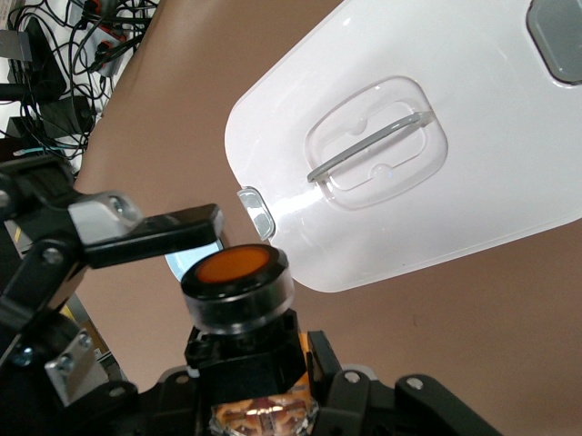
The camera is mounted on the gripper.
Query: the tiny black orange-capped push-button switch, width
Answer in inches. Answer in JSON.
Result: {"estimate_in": 1.4}
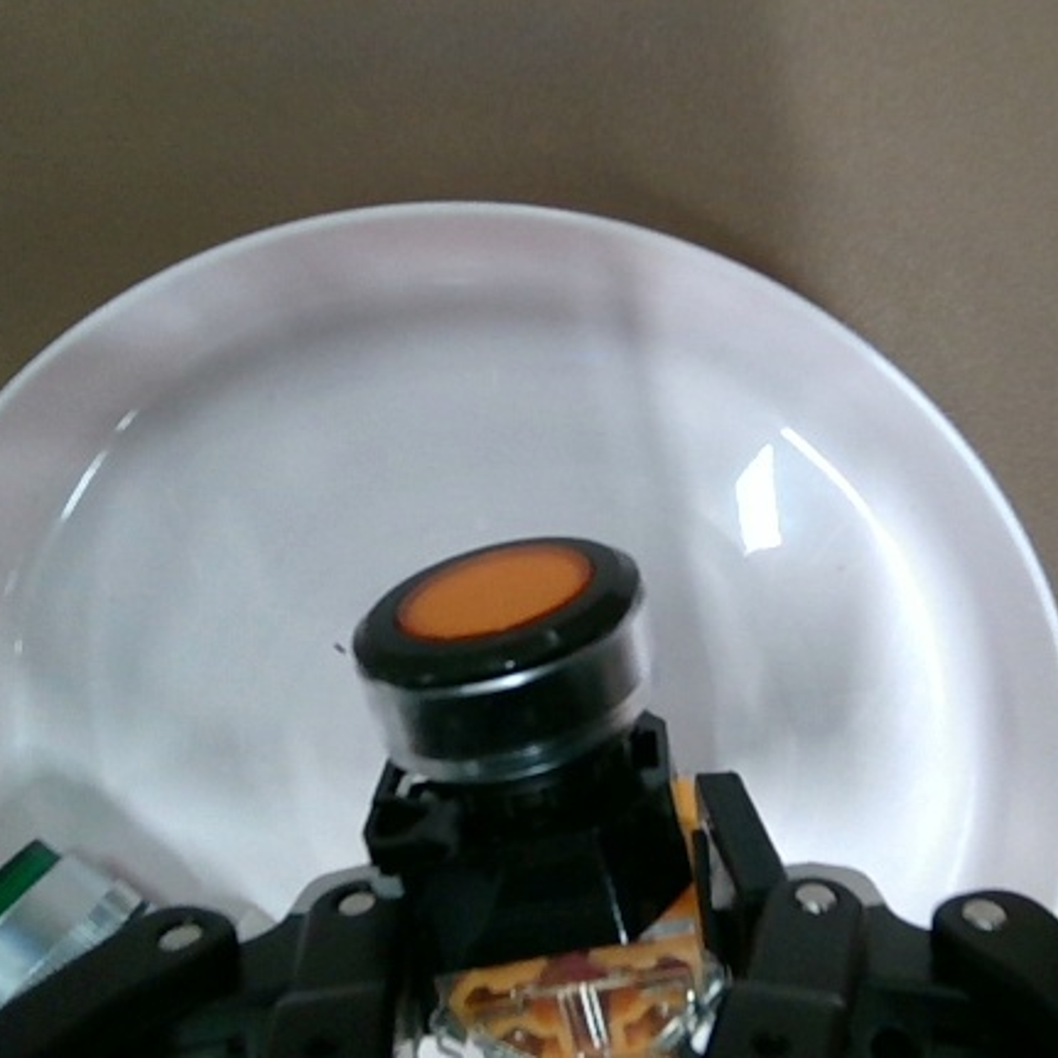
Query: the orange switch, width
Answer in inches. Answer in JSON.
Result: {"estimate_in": 1.3}
